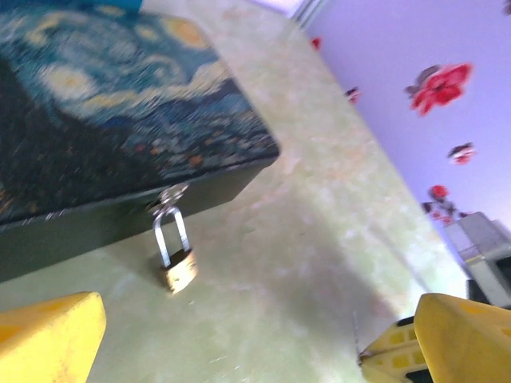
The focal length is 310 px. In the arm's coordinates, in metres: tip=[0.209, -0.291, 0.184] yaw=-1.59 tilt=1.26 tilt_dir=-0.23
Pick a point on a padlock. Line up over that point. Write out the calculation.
Padlock: pixel (178, 266)
Going straight down, the gripper lands at: (119, 371)
Offset right in the picture ≈ 0.020 m
Offset up in the picture ≈ 0.070 m
Picture right, in the arm's axes = (cos(yaw), sin(yaw)) = (cos(-1.59), sin(-1.59)) = (-0.019, -1.000)
Picture up, in the arm's axes = (-sin(yaw), cos(yaw)) = (1.000, -0.019)
Move = offset right * picture right + offset up * picture up = 0.020 * (-0.019, -1.000) + 0.070 * (1.000, -0.019) = (0.070, -0.021) m
Goal = tip + move = (0.209, -0.291) + (0.070, -0.021) = (0.279, -0.312) m
Distance to move = sqrt(0.070^2 + (-0.021)^2) = 0.073 m
Lined up already (within 0.02 m)? 0.073 >= 0.02, so no
